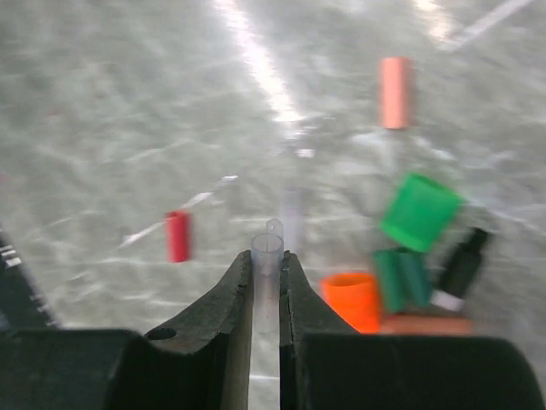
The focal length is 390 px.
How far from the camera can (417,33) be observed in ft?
0.551

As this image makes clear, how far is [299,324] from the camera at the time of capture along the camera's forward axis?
0.259 feet

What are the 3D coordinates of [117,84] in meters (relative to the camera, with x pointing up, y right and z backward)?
(0.071, -0.092, -0.232)

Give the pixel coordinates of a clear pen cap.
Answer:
[266,248]

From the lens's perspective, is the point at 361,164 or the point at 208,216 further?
the point at 208,216

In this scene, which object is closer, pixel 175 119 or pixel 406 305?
pixel 406 305

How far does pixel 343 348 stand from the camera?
33mm

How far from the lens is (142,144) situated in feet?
0.777

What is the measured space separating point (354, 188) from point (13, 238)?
272mm

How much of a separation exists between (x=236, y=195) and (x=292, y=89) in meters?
0.067

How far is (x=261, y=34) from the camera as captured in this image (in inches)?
7.60

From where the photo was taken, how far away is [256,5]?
190 millimetres

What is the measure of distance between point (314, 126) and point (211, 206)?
78 millimetres

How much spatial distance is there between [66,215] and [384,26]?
24.0cm

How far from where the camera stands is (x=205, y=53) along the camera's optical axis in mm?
207

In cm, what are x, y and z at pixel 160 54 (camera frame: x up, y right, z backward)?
(8.3, -6.2, -21.7)

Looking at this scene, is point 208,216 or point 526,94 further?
point 208,216

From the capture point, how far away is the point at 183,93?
0.713 feet
